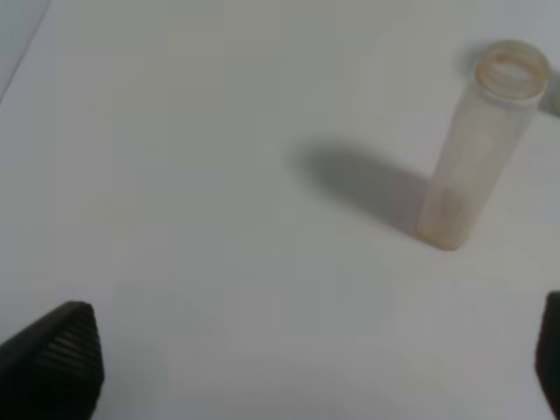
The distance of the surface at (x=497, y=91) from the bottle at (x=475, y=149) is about 1.6 inches.
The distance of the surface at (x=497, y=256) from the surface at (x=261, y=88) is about 9.7 inches.
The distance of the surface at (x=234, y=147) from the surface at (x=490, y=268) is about 8.4 inches.
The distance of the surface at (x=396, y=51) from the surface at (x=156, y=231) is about 11.4 inches.
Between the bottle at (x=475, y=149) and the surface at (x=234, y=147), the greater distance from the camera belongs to the surface at (x=234, y=147).
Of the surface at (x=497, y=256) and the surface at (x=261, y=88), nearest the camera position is the surface at (x=497, y=256).
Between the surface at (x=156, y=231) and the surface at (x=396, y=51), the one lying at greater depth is the surface at (x=396, y=51).
